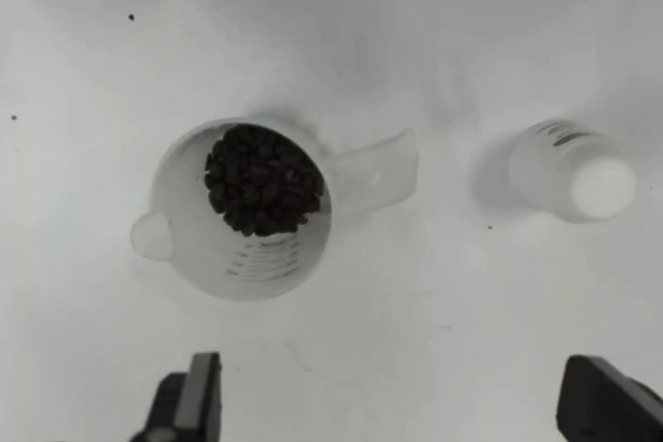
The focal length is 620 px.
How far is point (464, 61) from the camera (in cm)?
31.1
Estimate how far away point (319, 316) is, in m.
0.374
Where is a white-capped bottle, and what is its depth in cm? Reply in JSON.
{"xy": [564, 174], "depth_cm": 26.5}
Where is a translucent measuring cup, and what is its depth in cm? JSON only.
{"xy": [228, 246], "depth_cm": 33.7}
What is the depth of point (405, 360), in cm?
37.5
